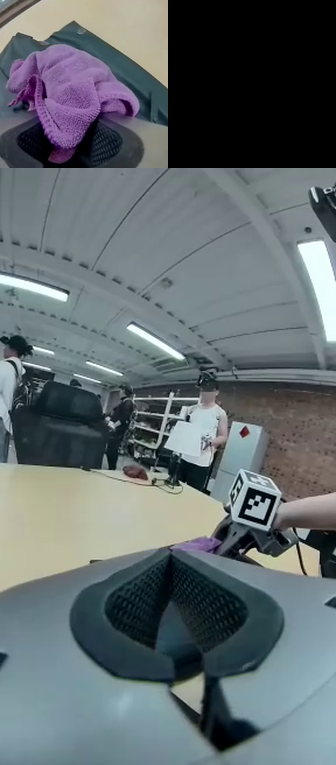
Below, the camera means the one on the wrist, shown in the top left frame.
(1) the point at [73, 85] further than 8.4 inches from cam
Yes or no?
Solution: no
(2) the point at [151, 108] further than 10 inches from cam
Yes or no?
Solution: no
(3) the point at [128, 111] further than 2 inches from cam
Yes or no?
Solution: yes
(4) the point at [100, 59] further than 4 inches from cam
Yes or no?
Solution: yes
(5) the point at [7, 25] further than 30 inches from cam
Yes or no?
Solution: no
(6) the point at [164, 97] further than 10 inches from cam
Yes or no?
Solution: no
